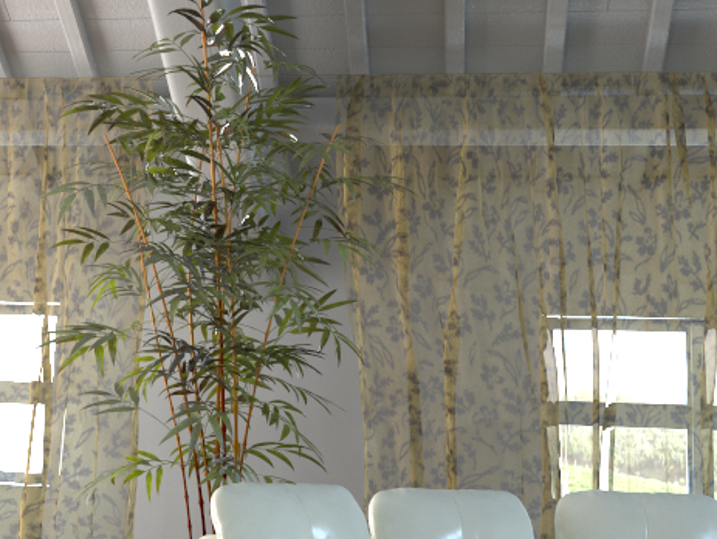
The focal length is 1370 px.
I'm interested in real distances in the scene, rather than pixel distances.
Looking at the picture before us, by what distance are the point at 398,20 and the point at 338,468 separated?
2204 millimetres

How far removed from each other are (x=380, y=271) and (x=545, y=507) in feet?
15.0

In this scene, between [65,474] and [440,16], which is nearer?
[440,16]

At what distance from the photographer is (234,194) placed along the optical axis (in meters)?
4.65

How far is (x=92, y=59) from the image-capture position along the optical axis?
20.7ft

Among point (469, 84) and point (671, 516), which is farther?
point (469, 84)

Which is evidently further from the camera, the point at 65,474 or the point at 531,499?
the point at 65,474

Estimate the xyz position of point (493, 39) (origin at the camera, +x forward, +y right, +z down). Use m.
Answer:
(6.13, 0.59, -1.02)

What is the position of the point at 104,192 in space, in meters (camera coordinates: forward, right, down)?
(4.75, -0.89, -0.27)

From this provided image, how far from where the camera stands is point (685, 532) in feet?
12.9

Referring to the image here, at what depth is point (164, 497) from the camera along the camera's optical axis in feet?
22.3

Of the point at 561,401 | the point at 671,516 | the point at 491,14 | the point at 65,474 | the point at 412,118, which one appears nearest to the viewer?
the point at 671,516

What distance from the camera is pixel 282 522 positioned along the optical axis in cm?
364

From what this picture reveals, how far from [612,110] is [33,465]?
35.4 ft

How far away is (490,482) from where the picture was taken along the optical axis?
11.6 metres

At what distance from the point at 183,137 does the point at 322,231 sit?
82.1 inches

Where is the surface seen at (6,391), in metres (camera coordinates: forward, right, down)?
(13.78, -3.58, 1.24)

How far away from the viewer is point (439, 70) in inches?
248

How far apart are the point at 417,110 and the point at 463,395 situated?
260 cm

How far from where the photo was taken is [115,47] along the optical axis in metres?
6.27

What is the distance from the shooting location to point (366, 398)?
38.4 feet

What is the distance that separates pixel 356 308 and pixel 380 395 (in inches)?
36.7

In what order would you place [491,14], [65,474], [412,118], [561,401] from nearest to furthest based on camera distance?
[491,14] → [561,401] → [412,118] → [65,474]
